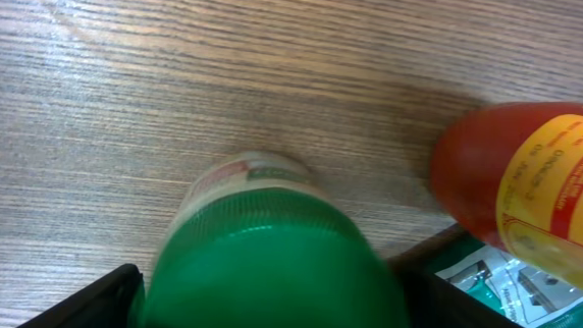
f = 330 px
### In which lateral direction, left or right, does the pale green packet sit relative to the gripper?
right

### Along the gripper's axis, how far is the pale green packet ahead of the jaws?
about 4.5 centimetres

